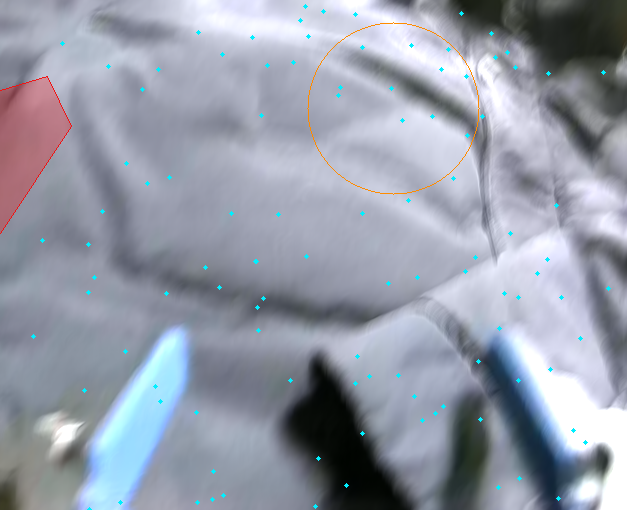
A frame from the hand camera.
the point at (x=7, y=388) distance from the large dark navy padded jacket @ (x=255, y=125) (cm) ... 12
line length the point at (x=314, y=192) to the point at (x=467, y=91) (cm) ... 11
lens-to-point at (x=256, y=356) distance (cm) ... 13
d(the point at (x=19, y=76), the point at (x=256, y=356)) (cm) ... 12
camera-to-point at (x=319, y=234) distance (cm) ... 15
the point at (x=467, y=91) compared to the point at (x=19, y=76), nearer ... point at (x=19, y=76)
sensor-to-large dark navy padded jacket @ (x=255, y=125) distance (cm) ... 15
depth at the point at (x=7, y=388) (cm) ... 9
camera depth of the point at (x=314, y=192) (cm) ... 16
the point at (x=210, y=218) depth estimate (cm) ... 14
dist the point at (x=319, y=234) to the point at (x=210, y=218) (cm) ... 4
